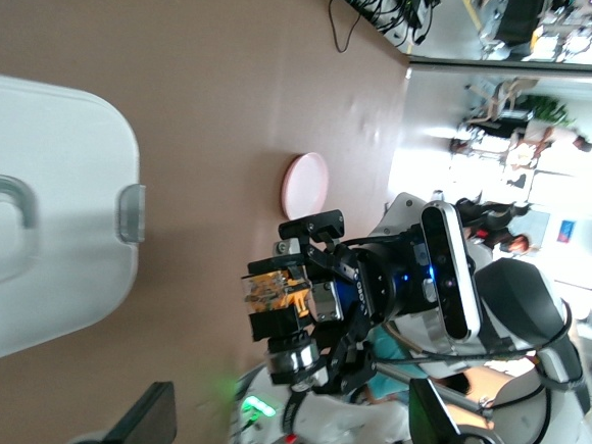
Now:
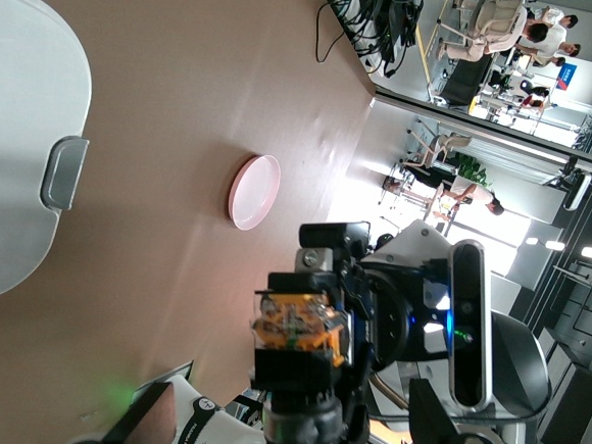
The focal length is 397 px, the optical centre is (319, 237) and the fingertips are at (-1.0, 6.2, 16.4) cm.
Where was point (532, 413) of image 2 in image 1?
[549, 341]
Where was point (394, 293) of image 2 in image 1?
[380, 259]
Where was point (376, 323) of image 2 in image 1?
[366, 285]
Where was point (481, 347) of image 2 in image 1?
[459, 289]
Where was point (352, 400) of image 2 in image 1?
[341, 344]
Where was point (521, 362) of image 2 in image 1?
[526, 298]
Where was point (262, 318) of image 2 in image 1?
[250, 294]
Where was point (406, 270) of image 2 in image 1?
[393, 238]
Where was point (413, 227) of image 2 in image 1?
[400, 200]
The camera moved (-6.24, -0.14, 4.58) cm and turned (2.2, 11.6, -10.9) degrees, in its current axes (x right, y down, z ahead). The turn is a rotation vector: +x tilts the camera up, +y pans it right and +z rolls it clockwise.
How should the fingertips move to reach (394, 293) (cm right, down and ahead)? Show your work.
Match in image 1: (380, 259)
Lens distortion: small
Corrected for the turn = (380, 259) rotated by (-2.2, -11.6, 10.9) degrees = (293, 277)
Disparity in x = 293 - 394 = -101 px
Pixels from centre = 293 - 319 = -26 px
Depth = (focal length * move right - pixels from centre * move ahead) / disparity = (397 * (-6.24) - (-26) * 4.58) / (-101) = (-2477.28 - (-119.08)) / (-101) = -2358.2 / (-101) = 23.3 cm
Right of the camera = (x - centre x) * depth / focal length = (394 - 319) * 23.3 / 397 = 4.4 cm
Down from the camera = (y - centre y) * depth / focal length = (293 - 237) * 23.3 / 397 = 3.3 cm
Offset = (right, down, depth) - fingertips = (4.4, 3.3, 23.3) - (-1.0, 6.2, 16.4) = (5.4, -2.9, 6.9) cm
Between the fingers? no
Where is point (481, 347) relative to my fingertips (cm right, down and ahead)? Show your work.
Match in image 1: (459, 289)
Lens distortion: small
Corrected for the turn = (459, 289) rotated by (-2.2, -11.6, 10.9) degrees = (362, 319)
Disparity in x = 362 - 481 = -119 px
Pixels from centre = 362 - 319 = 43 px
Depth = (focal length * move right - pixels from centre * move ahead) / disparity = (397 * (-6.24) - 43 * 4.58) / (-119) = (-2477.28 - 196.94) / (-119) = -2674.22 / (-119) = 22.5 cm
Right of the camera = (x - centre x) * depth / focal length = (481 - 319) * 22.5 / 397 = 9.2 cm
Down from the camera = (y - centre y) * depth / focal length = (347 - 237) * 22.5 / 397 = 6.2 cm
Offset = (right, down, depth) - fingertips = (9.2, 6.2, 22.5) - (-1.0, 6.2, 16.4) = (10.2, 0.0, 6.1) cm
Between the fingers? no
